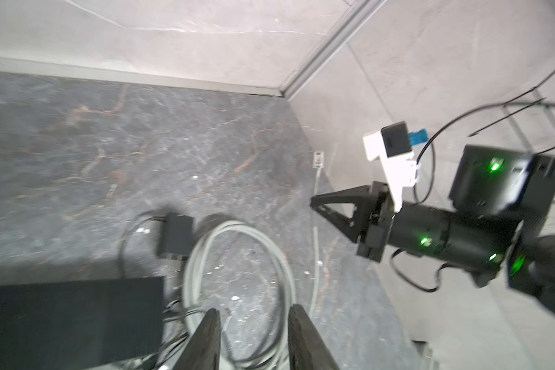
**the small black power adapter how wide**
4.0 centimeters

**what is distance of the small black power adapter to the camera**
28.0 centimeters

